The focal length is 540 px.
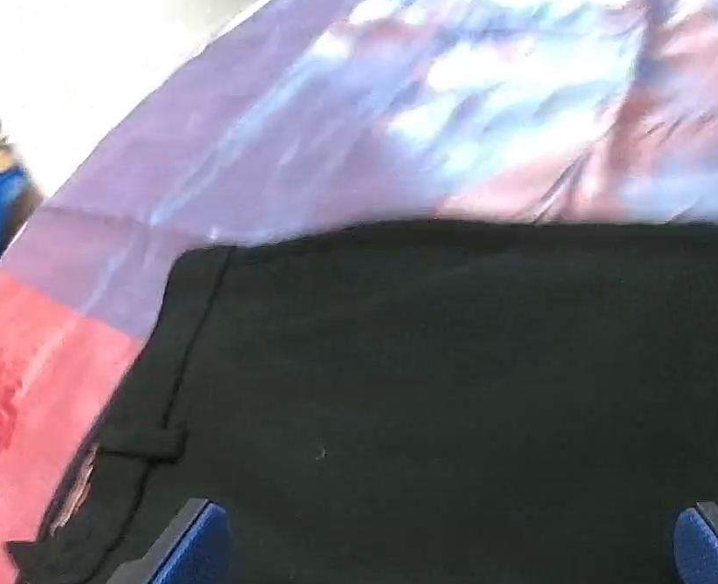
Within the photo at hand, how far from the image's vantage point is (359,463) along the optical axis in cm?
14.5

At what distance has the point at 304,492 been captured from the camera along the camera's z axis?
0.144m

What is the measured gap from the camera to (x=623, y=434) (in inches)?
4.84

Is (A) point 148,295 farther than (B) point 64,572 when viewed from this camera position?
Yes

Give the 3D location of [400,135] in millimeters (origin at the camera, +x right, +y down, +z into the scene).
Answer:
(20, -82, 272)

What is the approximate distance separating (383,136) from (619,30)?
17.3 cm

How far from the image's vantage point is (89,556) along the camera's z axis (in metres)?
0.162

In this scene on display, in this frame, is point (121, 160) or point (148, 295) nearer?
point (148, 295)

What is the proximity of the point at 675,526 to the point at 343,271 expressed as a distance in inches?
5.68

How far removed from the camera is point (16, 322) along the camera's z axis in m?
0.302

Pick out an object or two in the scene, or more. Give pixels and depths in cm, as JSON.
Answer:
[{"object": "purple-blue cover", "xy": [543, 60], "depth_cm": 28.3}]

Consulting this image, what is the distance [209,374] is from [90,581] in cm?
9.1

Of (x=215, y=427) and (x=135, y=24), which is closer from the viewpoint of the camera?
(x=215, y=427)

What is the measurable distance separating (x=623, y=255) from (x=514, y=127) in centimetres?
11.0

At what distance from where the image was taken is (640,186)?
0.196m

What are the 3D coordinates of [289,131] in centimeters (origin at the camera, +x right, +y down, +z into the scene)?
(-4.4, -9.8, 31.7)

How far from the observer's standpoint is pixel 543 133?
0.237 m

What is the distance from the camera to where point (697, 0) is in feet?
0.967
